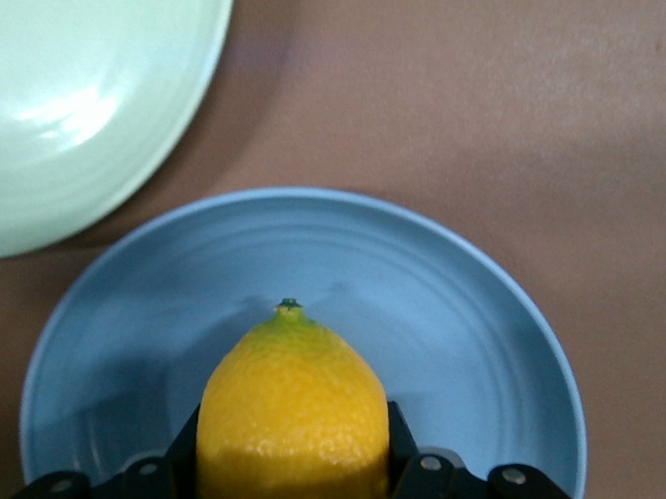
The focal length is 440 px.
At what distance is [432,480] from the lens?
0.343ft

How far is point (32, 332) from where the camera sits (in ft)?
0.568

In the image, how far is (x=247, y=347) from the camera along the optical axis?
125 mm

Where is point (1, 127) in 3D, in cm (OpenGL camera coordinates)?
(-11.1, 4.1, -14.5)

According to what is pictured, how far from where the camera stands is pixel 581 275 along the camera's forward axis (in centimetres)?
15.9

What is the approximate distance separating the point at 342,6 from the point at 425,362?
12.6 cm

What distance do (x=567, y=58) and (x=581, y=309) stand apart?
0.289 feet

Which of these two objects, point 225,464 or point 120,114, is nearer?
point 225,464

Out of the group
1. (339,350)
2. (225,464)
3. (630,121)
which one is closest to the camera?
(225,464)

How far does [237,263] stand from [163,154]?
4.6 cm

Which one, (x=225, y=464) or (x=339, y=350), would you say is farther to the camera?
(x=339, y=350)

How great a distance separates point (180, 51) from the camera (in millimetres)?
131

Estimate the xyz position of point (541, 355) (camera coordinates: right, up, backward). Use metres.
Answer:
(0.075, -0.038, -0.159)

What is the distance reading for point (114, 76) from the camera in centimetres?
14.1

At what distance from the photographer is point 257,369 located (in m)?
0.116

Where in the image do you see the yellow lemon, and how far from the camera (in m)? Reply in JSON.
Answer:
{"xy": [292, 427], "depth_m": 0.105}

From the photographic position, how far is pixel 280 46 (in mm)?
150

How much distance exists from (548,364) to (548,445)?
0.033m
